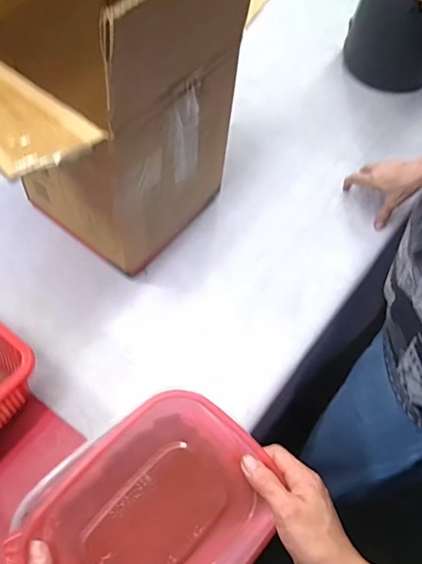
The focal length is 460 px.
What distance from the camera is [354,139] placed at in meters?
0.919

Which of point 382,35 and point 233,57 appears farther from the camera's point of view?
point 382,35

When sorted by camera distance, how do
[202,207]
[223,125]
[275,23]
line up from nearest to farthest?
[223,125]
[202,207]
[275,23]

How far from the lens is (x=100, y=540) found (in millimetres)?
344

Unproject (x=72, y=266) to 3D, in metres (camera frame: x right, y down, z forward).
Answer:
(-0.215, -0.022, 0.705)

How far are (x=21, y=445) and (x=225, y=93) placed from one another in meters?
0.516

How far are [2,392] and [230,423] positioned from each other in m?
0.254

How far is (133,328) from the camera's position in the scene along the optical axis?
0.659 meters

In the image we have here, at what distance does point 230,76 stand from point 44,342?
0.421 m

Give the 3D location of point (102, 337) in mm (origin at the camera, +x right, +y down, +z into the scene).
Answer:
(-157, 81, 646)

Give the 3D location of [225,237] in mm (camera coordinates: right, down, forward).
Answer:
(21, -66, 745)

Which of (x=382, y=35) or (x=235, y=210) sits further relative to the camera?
(x=382, y=35)

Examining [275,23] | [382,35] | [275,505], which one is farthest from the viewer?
[275,23]

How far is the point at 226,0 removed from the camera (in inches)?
19.89

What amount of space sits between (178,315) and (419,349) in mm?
321

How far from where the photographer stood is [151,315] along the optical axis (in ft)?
2.209

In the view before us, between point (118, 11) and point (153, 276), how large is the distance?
15.05 inches

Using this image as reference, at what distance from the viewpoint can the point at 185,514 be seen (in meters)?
0.362

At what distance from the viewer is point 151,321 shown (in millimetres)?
668

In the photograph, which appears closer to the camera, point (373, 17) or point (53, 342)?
point (53, 342)

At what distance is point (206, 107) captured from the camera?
1.934 feet

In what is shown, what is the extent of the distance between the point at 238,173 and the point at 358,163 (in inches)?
8.62

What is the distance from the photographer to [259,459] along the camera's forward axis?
1.233 ft
